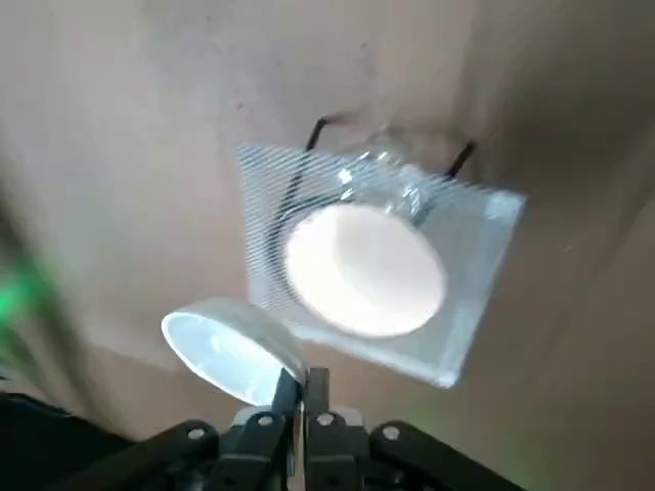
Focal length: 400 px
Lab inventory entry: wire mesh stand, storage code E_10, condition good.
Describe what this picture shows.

A dark gripper holds a white, hollow, rounded piece beside a square grey mesh with a round white object on it and some clear glassware near its far edge, all on a plain brownish surface.

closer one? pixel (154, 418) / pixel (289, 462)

pixel (289, 462)

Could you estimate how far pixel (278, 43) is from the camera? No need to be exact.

Its depth is about 278 millimetres.

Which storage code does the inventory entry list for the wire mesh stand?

The storage code listed is E_10.

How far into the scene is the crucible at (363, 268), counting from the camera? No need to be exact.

The crucible at (363, 268) sits about 200 millimetres away.

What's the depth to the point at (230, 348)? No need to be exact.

Close to 167 millimetres.

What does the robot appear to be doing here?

It appears to be moving a white bowl-shaped piece to or from the mesh stand.

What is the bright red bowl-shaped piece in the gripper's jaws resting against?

The bowl-shaped piece is white, not red.

